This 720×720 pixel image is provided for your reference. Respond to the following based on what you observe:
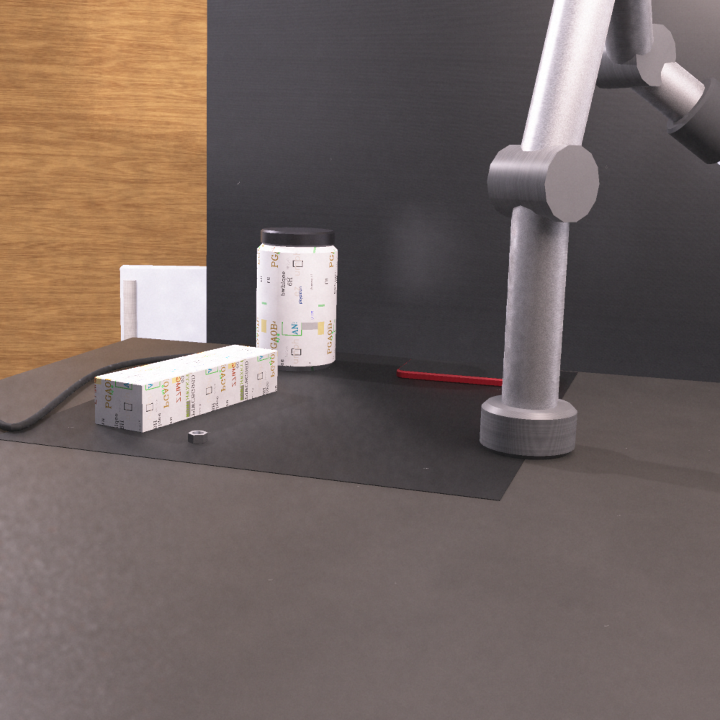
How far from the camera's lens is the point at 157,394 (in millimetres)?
827

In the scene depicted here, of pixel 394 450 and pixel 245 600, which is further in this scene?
pixel 394 450

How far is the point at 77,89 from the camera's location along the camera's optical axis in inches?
152.80

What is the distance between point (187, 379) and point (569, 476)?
31.5 centimetres

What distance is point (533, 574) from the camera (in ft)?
1.837

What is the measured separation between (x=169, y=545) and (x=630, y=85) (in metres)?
0.625

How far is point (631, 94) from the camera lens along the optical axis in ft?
4.208

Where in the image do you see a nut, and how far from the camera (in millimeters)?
(197, 437), 791 millimeters

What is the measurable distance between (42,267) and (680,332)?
10.241 feet

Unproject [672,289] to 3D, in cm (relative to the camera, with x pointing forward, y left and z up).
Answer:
(130.9, -38.5, 8.7)

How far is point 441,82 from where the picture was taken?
1.340 meters

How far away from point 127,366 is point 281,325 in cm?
16.0

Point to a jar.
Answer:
(297, 297)

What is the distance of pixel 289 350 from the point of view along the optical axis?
3.489 feet

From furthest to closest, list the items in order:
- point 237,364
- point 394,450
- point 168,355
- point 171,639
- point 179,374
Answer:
point 168,355
point 237,364
point 179,374
point 394,450
point 171,639

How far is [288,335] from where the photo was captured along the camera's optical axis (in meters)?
1.061

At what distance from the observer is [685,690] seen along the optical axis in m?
0.439

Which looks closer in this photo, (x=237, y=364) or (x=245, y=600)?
(x=245, y=600)

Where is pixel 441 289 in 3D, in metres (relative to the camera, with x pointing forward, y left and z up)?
(1.386, -0.106, 0.092)
